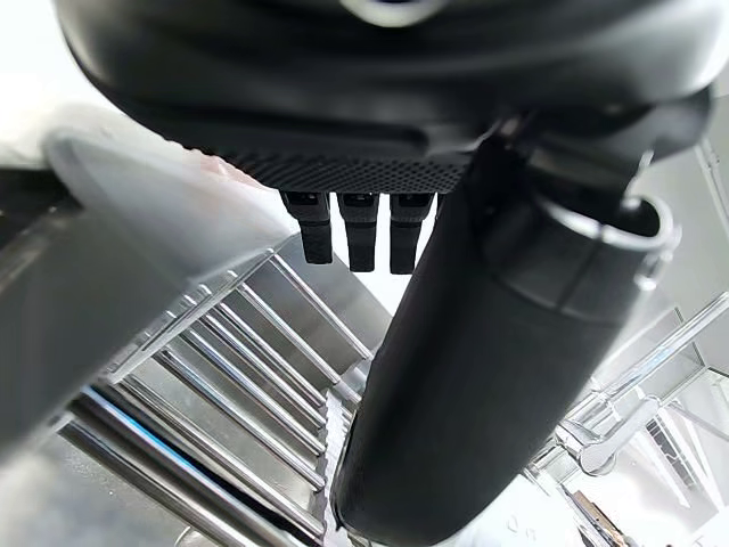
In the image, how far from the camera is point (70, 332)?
93 millimetres

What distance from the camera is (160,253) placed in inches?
4.07

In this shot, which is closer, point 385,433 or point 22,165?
point 385,433

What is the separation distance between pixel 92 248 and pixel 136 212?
1.6cm

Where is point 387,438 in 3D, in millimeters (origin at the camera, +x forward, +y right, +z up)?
(65, 1, -29)

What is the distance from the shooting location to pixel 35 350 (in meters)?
0.09

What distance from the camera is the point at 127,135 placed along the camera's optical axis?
0.13 meters

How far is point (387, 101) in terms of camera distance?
45 millimetres

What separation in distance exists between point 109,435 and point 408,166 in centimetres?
15.4

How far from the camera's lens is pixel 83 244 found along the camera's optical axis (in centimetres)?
9.4

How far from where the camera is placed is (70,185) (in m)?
0.09

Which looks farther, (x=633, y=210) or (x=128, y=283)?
(x=128, y=283)

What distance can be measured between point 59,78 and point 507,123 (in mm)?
153

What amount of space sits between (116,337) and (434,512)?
0.10 metres

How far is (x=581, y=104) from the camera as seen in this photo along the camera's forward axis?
4.4 centimetres

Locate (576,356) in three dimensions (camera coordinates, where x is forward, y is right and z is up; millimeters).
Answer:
(48, 28, -10)

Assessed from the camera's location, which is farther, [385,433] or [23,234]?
[23,234]
